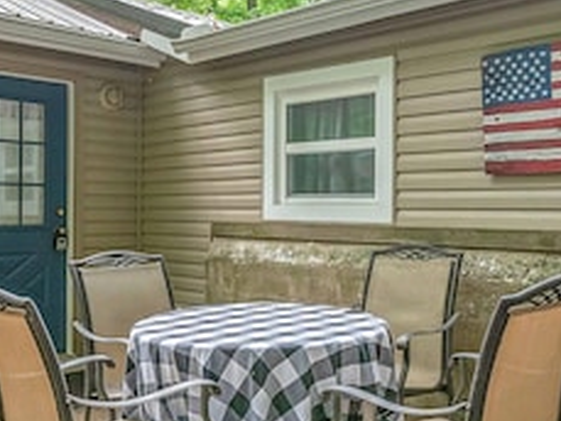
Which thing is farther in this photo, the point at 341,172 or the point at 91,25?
the point at 91,25

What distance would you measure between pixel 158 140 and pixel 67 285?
1392 millimetres

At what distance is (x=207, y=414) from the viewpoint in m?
2.28

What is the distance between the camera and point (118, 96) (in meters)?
5.84

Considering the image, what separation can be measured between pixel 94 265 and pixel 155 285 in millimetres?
329

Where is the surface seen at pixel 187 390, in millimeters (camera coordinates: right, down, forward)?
(-297, 592, 2251)

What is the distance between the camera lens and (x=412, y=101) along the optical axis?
406 cm

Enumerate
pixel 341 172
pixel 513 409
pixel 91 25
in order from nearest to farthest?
1. pixel 513 409
2. pixel 341 172
3. pixel 91 25

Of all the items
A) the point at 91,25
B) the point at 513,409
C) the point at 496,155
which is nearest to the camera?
the point at 513,409

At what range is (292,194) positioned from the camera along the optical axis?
4929 millimetres

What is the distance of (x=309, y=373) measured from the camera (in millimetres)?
2374

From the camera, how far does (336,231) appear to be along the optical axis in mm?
4458

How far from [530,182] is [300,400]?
1900mm

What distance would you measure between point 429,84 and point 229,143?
1.85 metres

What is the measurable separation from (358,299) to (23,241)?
2727 millimetres

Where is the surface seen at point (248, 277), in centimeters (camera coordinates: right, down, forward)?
(-21, 49, 496)

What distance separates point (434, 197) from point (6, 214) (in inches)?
125

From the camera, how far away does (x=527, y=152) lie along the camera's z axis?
3.49 m

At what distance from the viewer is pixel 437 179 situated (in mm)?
3942

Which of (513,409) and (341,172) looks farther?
(341,172)

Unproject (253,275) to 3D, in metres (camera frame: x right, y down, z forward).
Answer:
(-0.18, 0.47, 4.93)

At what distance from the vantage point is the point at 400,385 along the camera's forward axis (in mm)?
3032
